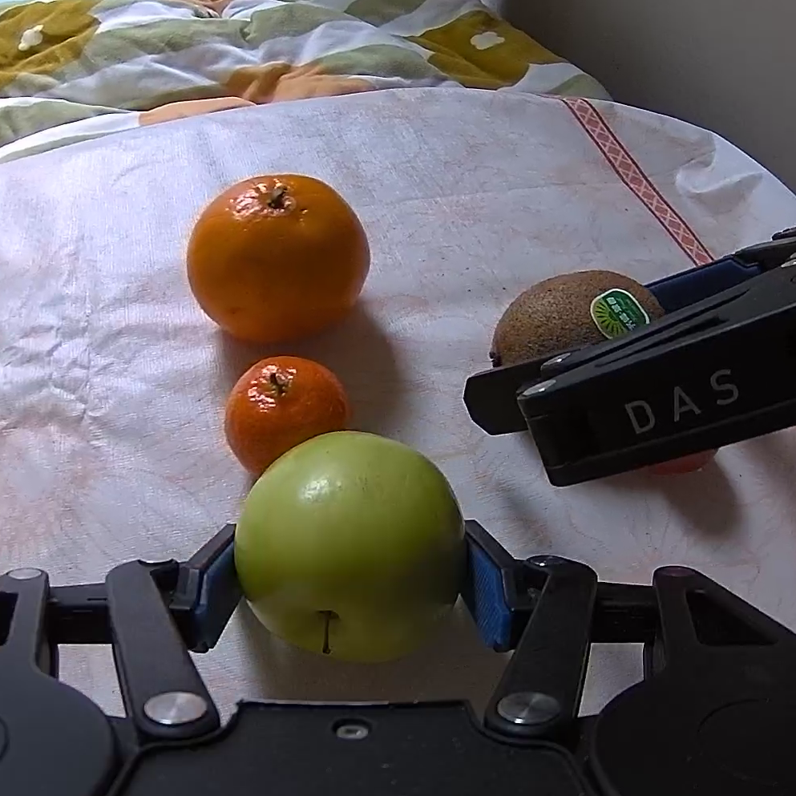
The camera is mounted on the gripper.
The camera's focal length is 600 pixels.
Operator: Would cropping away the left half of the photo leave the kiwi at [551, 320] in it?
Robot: yes
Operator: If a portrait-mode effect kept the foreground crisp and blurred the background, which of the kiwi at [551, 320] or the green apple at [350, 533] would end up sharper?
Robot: the green apple
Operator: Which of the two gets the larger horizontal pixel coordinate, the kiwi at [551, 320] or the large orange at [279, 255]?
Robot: the kiwi
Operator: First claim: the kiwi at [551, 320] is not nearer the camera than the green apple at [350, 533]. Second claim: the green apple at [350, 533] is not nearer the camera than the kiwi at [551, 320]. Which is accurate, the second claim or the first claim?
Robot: the first claim
